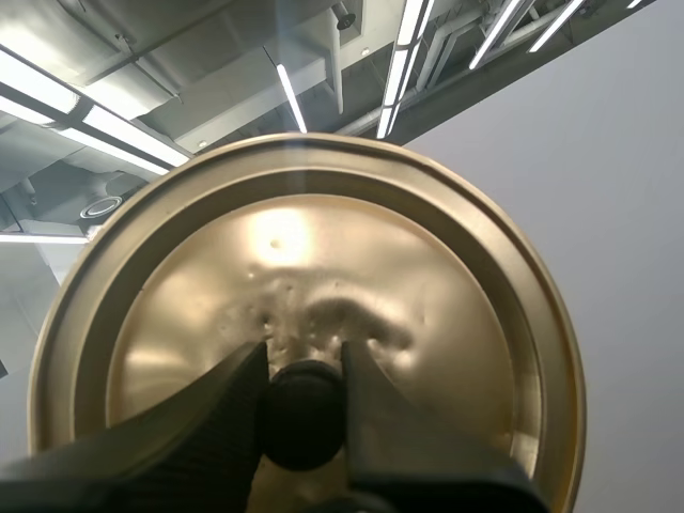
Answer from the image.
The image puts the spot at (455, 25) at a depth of 2.91 meters.
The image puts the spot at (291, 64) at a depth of 2.75 meters.
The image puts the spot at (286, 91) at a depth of 3.04 meters.
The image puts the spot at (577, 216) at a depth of 0.41 meters.
